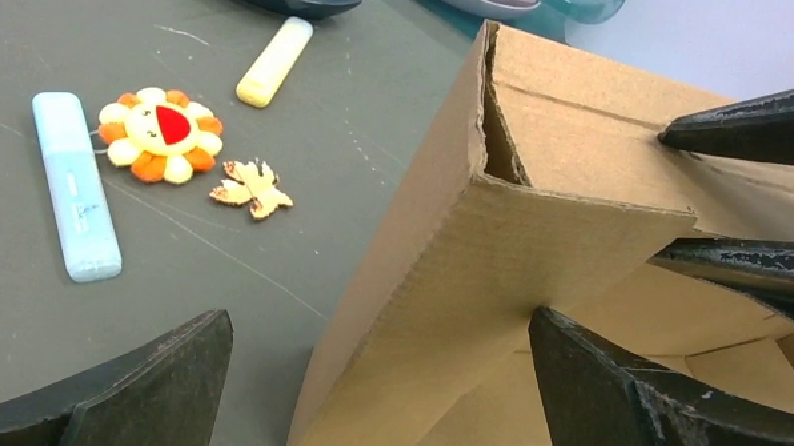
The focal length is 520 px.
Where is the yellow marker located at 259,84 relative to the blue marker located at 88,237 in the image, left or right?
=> right
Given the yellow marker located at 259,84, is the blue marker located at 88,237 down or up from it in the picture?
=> down
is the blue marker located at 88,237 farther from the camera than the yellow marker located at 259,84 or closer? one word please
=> closer
